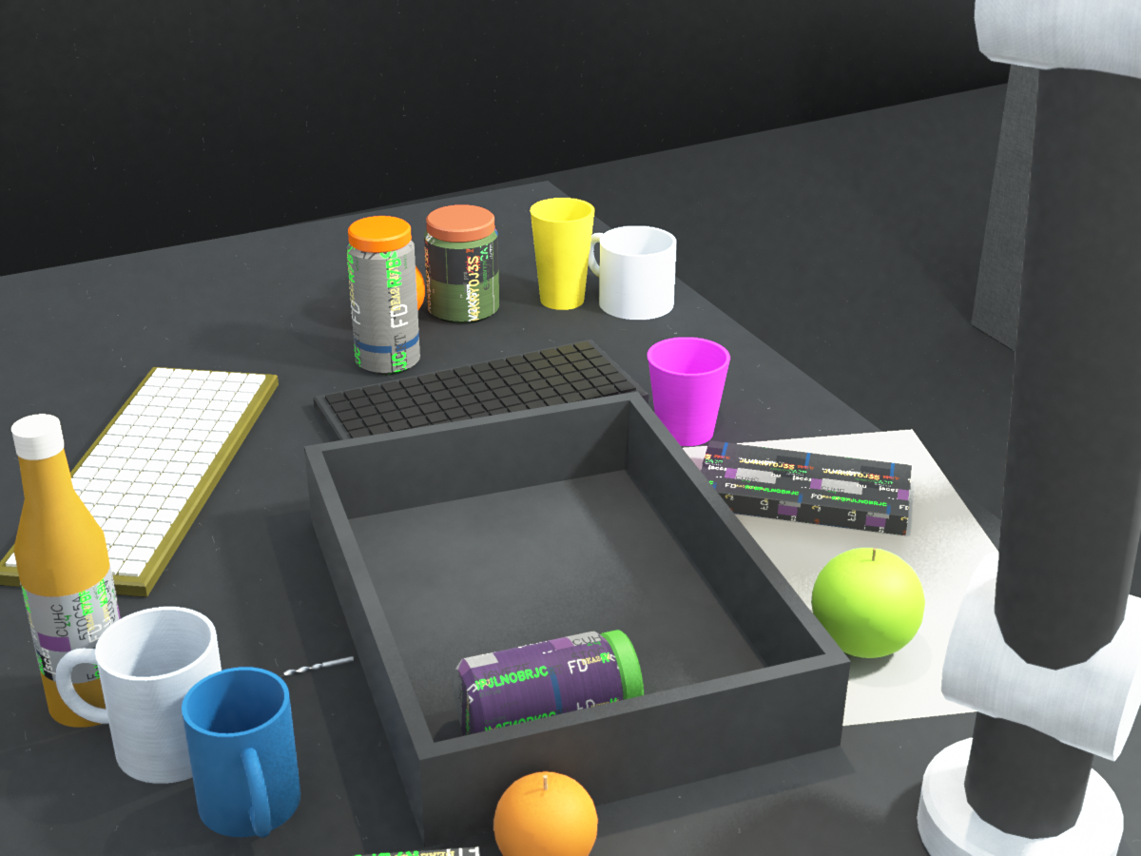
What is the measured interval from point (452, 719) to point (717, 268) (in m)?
2.348

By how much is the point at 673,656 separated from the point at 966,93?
362.9 centimetres

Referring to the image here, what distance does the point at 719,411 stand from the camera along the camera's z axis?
146.5 cm

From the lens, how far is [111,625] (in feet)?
3.359

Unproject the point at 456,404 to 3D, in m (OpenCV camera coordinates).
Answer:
(-0.109, -0.022, 1.440)

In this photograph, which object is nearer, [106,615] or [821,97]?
[106,615]

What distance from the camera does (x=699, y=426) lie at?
139.5cm

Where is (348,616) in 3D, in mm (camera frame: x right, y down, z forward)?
(-171, 146, 1157)

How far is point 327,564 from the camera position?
123.4 centimetres

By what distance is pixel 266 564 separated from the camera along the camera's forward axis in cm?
124.1

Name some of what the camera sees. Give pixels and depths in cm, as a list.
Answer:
- cup (687, 393): 136.9 cm

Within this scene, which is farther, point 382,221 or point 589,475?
point 382,221

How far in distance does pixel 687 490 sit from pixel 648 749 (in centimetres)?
28.7

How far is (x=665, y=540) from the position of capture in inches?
49.85

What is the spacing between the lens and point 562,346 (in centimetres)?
154.6

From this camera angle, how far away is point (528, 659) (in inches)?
40.30

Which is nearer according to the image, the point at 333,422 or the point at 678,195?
the point at 333,422

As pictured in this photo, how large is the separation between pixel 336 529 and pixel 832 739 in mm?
403
